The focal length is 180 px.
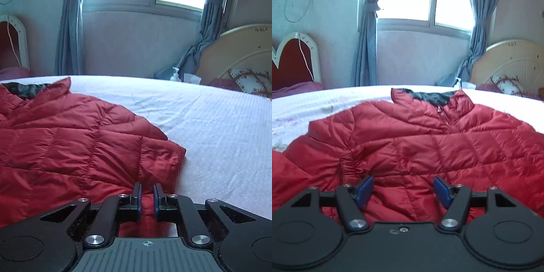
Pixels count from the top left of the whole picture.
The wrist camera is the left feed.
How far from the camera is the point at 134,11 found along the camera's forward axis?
3.280 feet

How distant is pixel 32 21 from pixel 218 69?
1.402 meters

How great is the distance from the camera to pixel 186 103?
34.8 centimetres

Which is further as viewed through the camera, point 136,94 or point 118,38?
point 118,38

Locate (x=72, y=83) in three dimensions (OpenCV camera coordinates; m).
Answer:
(-0.131, -0.107, 0.344)

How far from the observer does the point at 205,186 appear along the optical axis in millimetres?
202

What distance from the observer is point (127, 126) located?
24.9 cm

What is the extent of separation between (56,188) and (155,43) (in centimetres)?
120.9

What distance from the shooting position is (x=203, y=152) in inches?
9.67

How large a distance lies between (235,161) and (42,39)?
1374 mm

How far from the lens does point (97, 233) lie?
6.1cm

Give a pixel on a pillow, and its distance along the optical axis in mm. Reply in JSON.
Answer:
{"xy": [251, 81], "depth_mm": 1043}

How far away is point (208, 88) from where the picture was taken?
16.74 inches

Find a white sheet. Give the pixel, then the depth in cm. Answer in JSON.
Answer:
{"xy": [244, 146], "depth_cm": 26.0}

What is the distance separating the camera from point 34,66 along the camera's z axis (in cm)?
117.8

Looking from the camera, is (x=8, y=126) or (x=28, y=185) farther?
(x=8, y=126)

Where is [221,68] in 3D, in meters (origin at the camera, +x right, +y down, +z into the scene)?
(0.605, -0.493, 1.132)

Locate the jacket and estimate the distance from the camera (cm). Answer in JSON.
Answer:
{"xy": [39, 146], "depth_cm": 19.8}

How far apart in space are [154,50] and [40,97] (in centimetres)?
106.7

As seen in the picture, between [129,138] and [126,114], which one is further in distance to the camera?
[126,114]
